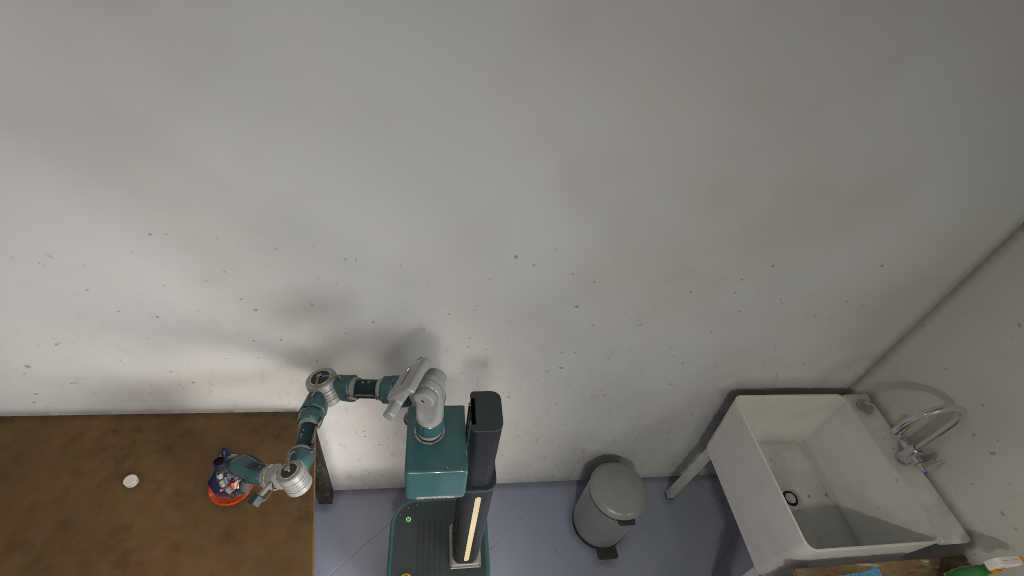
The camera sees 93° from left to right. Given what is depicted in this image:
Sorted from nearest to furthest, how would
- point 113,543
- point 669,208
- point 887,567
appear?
point 669,208 → point 113,543 → point 887,567

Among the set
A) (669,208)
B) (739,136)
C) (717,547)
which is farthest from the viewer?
(717,547)

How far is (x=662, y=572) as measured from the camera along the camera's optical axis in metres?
2.202

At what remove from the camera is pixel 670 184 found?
1248 millimetres

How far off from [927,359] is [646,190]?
134.3cm

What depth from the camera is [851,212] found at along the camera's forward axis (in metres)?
1.378

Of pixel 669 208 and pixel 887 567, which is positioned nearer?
pixel 669 208

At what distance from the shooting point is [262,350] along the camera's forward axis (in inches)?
60.53

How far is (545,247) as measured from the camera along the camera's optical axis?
1355 millimetres

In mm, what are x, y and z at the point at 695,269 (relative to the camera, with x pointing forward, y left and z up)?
(1476, -554, 56)

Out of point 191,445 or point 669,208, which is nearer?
point 669,208

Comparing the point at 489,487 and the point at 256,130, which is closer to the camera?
the point at 256,130

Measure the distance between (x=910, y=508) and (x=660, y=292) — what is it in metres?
1.172

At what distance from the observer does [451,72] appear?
0.999 metres

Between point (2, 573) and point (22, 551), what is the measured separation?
57 millimetres

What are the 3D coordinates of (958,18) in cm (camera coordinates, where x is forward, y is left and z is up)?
(102.5, -93.6, 56.5)

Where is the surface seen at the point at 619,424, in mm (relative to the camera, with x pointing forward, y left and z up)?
(2101, -462, -587)

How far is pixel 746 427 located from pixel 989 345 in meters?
0.775

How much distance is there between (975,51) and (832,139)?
308 mm

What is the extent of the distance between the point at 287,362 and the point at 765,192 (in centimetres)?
151.7

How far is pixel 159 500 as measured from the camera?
1.510 meters

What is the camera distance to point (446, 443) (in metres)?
1.287

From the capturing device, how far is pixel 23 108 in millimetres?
965
